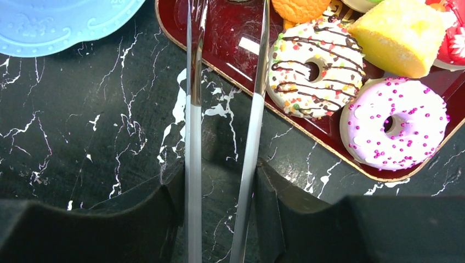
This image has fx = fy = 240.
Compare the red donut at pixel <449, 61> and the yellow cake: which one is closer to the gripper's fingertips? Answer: The yellow cake
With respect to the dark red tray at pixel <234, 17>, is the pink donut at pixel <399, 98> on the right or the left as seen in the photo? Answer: Right
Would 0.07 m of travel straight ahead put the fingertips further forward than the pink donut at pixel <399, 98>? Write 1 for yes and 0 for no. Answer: 1
